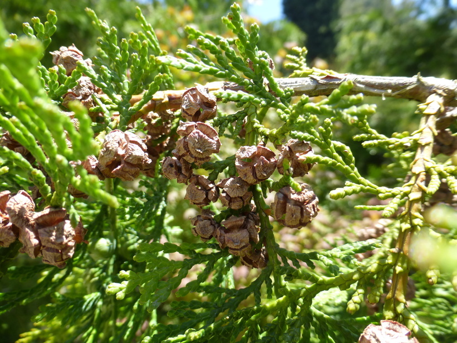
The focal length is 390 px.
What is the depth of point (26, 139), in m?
0.072
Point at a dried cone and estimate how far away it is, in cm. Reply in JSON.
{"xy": [24, 222], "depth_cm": 7.6}
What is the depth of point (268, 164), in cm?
8.2
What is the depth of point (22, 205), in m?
0.076
